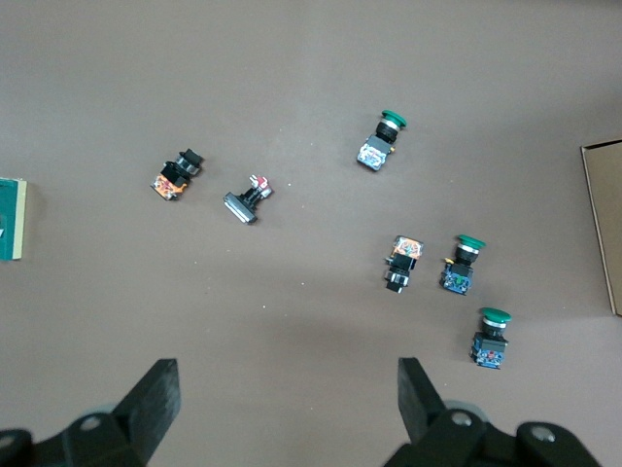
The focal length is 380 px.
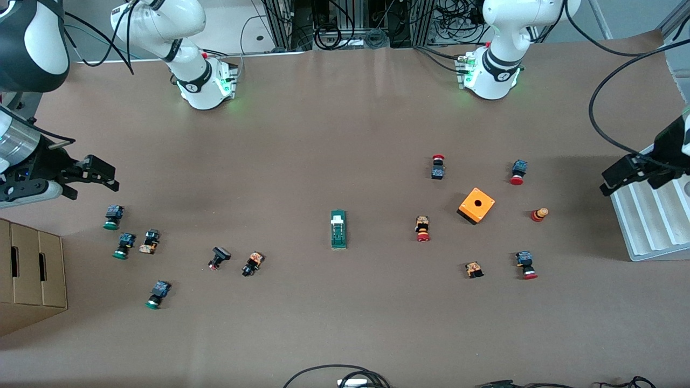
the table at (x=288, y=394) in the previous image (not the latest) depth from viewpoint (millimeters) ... 563
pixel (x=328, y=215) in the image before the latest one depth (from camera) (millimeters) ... 541
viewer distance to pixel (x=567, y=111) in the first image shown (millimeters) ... 509
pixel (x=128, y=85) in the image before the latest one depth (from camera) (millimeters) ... 549
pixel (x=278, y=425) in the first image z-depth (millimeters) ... 567
